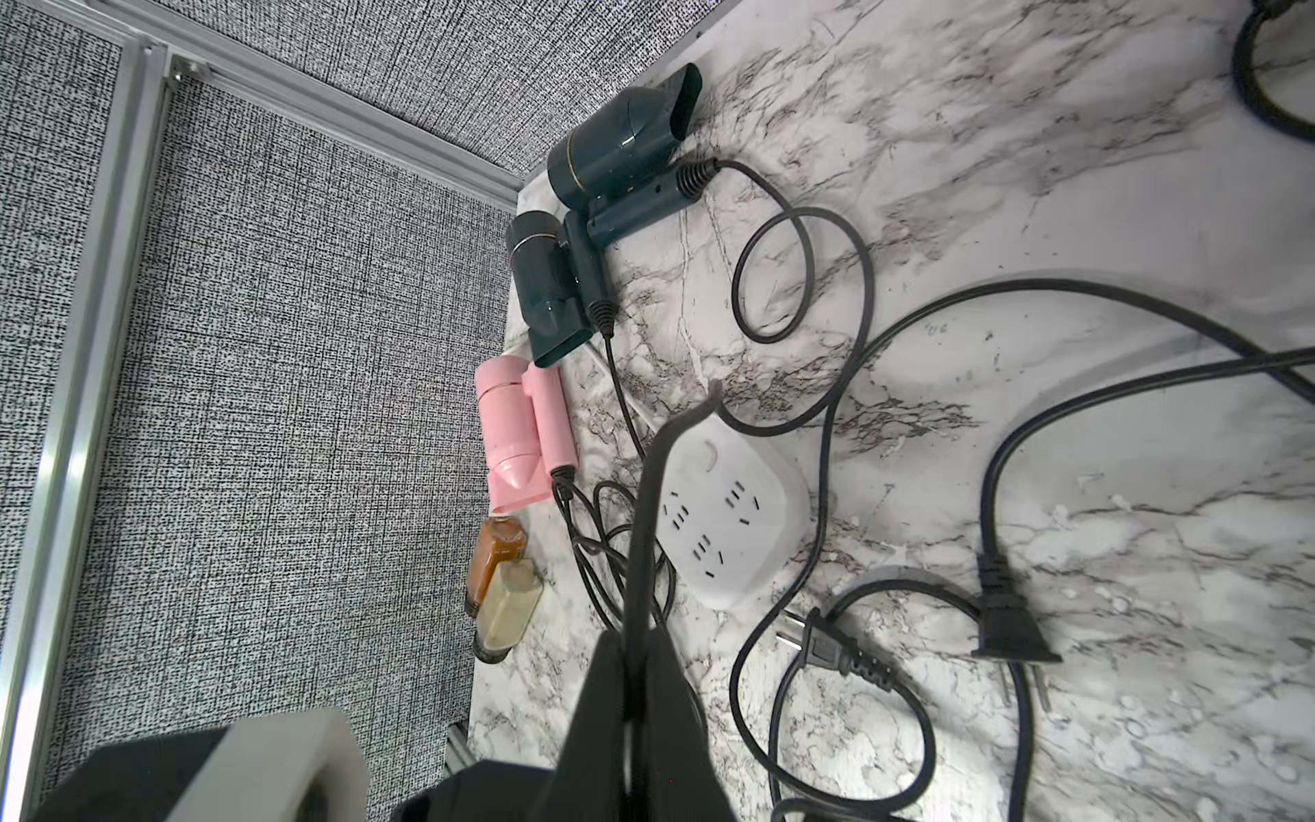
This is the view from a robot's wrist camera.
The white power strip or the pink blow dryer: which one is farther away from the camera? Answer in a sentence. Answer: I think the pink blow dryer.
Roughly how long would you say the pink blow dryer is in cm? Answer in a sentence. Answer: It comes to about 15.7 cm.
